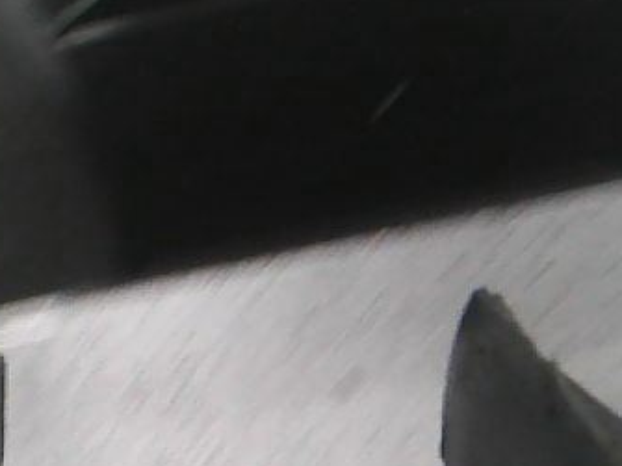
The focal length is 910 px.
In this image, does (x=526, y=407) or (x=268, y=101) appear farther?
(x=268, y=101)

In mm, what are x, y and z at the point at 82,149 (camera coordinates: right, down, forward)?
(-77, -28, 300)

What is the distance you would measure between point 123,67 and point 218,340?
105 millimetres

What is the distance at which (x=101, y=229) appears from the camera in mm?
288

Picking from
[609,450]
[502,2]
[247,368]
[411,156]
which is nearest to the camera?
[609,450]

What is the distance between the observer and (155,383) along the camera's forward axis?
270 millimetres

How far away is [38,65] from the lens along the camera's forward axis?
31.5 centimetres

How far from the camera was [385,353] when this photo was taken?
27.0cm

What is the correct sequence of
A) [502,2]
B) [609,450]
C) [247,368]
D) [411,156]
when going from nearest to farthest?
[609,450], [247,368], [411,156], [502,2]

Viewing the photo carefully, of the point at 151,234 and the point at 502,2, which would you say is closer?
the point at 151,234

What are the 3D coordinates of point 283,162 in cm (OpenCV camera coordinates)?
(-0.9, -2.3, 29.3)

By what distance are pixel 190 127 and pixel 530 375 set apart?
21.4 centimetres

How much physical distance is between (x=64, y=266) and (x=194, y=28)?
9.6 centimetres

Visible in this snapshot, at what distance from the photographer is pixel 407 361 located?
0.882ft

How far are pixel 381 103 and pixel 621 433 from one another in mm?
219

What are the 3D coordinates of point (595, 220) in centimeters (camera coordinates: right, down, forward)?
(8.6, -0.4, 28.4)

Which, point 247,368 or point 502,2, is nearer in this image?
point 247,368

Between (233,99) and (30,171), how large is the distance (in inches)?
2.84

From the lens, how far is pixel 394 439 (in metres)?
0.260

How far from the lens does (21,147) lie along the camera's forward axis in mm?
302

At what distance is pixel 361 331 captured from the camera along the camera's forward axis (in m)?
0.273

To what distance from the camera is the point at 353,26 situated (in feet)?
1.026

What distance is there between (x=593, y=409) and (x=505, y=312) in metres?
0.024
